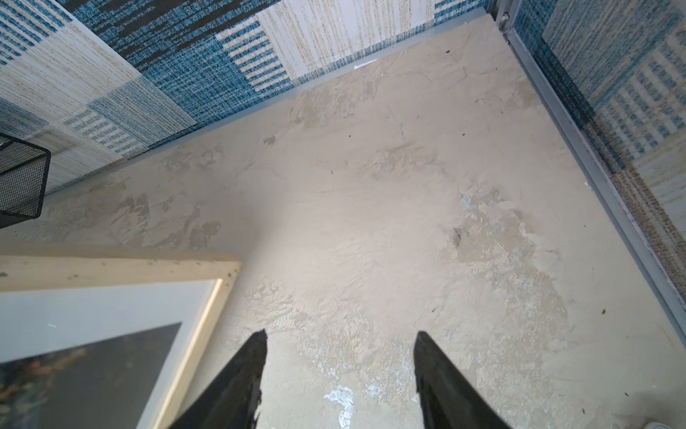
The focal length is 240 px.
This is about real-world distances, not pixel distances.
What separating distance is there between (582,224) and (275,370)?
37.3cm

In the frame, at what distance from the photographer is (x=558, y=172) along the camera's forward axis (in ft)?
0.884

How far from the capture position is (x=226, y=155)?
424 mm

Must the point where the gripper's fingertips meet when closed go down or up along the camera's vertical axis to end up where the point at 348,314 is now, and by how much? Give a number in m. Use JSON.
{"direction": "down", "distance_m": 0.065}

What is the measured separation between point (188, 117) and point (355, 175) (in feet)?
1.205

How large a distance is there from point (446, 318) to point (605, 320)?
13.7cm

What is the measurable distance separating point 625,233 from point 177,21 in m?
0.608

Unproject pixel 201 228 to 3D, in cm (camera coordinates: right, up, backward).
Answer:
(-22.3, -2.5, -39.2)

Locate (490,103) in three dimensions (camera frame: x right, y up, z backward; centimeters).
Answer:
(19.8, 13.3, -31.6)

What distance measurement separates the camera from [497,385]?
0.761 ft

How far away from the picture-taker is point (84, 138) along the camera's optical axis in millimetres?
470

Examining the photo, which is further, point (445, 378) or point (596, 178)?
point (596, 178)

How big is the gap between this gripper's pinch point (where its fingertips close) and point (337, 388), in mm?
221

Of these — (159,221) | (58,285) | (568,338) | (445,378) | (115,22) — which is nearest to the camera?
(445,378)

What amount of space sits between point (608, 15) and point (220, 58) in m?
0.492

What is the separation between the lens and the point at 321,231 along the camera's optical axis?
33.0 cm

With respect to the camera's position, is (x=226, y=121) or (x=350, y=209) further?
(x=226, y=121)

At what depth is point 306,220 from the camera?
34.2cm

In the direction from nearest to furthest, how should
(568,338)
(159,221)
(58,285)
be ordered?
(58,285)
(568,338)
(159,221)

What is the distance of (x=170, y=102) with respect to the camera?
0.438 m

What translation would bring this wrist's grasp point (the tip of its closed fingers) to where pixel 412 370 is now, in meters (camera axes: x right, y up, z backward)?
(0.078, -0.107, -0.161)

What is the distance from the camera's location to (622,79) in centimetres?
25.1

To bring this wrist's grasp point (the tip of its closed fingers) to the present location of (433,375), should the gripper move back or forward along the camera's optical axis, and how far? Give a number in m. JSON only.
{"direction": "back", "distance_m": 0.019}

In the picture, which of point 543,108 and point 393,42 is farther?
point 393,42

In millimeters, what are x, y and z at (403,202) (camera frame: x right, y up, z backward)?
(83, 11, -310)

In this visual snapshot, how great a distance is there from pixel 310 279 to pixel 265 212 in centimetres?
12.1

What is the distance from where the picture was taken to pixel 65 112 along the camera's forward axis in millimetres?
420
